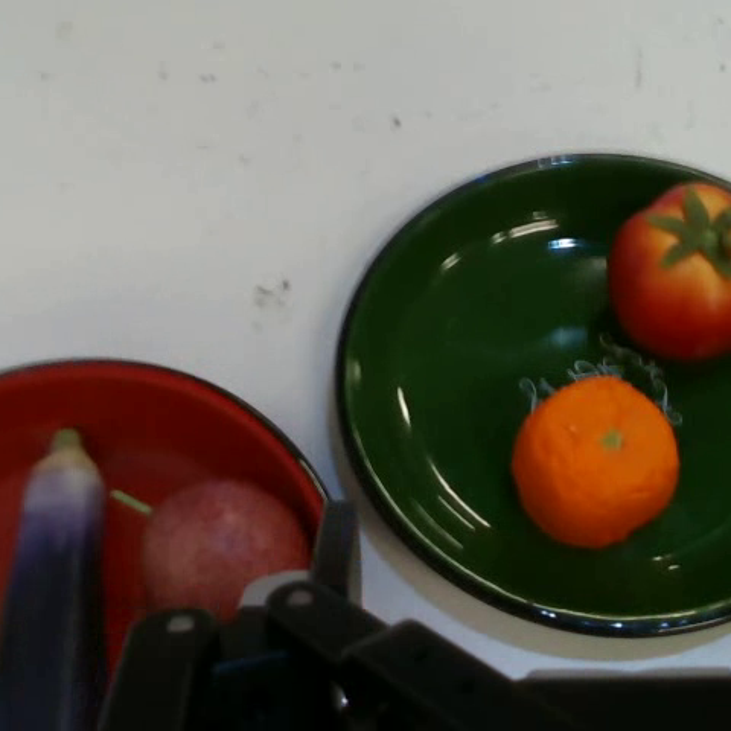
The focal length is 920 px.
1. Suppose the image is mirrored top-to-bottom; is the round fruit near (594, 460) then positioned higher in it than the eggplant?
no
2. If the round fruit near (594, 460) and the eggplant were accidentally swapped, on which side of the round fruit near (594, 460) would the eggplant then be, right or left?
right
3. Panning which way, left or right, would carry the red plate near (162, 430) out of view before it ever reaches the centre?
right
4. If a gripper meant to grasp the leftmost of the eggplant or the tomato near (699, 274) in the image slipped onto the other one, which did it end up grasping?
the tomato
